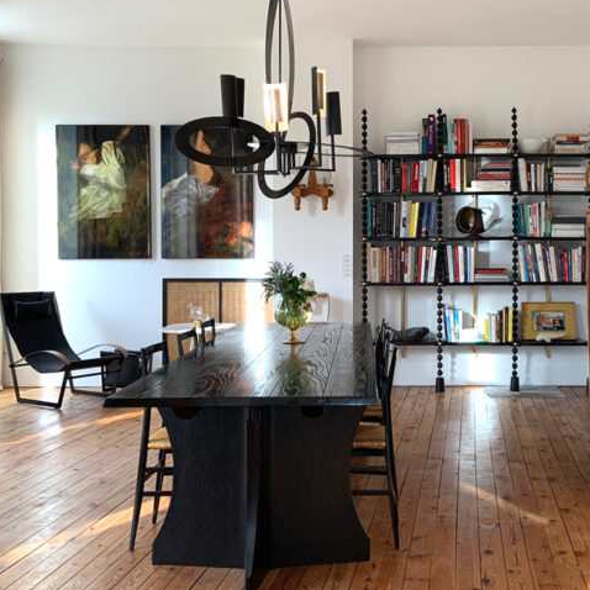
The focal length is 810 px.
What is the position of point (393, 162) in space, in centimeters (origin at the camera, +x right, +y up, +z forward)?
(88, 119, 721)

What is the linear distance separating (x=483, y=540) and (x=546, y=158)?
463 centimetres

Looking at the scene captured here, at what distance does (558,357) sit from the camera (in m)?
7.45

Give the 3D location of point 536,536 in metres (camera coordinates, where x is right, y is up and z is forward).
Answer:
(1.06, -1.06, 3.58)

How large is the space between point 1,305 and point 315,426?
4387 mm

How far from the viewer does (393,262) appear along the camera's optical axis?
723 centimetres

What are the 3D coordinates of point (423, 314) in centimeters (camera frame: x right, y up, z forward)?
(121, -18, 756)

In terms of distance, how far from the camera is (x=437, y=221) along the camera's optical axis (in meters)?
7.13

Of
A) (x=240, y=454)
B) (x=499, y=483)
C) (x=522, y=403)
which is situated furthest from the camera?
(x=522, y=403)

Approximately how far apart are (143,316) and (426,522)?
4.39 meters

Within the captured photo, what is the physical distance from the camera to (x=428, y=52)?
7.42 meters

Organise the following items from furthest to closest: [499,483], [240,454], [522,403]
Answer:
[522,403], [499,483], [240,454]

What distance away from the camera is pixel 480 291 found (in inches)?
296

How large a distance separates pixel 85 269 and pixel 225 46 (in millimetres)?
2440

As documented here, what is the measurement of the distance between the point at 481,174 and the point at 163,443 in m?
4.61

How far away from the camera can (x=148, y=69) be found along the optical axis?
24.5ft

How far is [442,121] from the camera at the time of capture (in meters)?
7.11

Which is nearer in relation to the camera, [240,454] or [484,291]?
[240,454]

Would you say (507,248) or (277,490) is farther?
(507,248)

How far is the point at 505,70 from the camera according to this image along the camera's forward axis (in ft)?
24.2

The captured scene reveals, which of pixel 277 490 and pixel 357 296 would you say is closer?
pixel 277 490

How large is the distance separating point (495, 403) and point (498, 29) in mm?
3160

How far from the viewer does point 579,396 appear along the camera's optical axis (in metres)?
6.91
